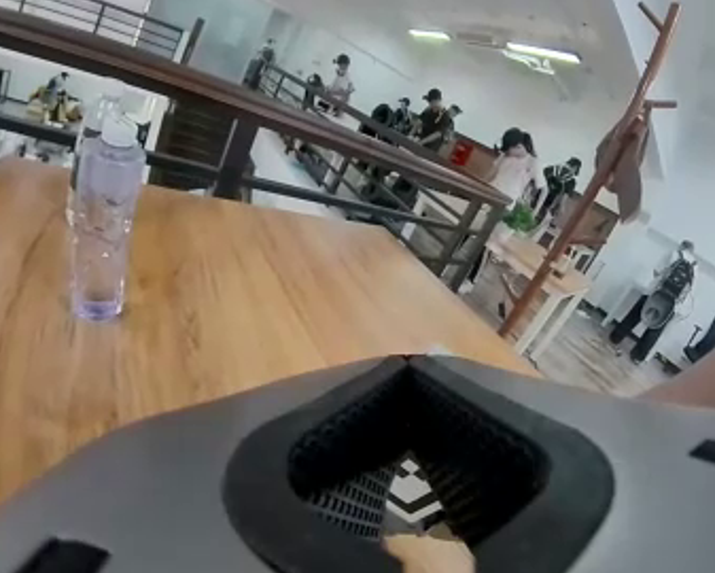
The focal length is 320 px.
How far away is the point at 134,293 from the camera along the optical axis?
15.80 inches

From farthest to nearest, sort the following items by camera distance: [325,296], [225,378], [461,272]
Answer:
[461,272]
[325,296]
[225,378]

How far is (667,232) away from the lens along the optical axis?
9.531 feet

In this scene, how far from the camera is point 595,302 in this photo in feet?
12.220

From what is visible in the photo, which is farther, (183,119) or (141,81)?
(183,119)

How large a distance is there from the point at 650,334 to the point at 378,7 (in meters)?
6.656

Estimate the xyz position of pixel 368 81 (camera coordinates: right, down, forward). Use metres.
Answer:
(0.096, -3.530, 4.809)

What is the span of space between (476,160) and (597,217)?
220.6cm

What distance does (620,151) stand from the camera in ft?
1.713

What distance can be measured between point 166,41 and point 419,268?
6503 mm

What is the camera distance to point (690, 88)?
1764 millimetres

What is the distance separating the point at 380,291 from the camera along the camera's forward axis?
2.254 ft

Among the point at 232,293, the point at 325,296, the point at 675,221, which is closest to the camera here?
the point at 232,293

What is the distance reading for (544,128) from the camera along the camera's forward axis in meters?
3.875

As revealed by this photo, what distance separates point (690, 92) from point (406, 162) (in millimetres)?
3654

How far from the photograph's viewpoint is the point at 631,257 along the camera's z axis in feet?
10.854

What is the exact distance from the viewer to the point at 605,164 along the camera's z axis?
0.553 metres

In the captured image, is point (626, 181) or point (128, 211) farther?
point (626, 181)

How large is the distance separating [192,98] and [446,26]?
5266 millimetres

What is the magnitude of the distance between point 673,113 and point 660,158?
50.4cm

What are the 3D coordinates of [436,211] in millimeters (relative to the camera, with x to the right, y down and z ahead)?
(517, -489, 2032)

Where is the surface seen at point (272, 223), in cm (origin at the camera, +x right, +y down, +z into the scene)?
(-19.5, -13.7, 72.0)

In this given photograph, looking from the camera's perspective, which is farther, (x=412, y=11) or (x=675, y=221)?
(x=412, y=11)
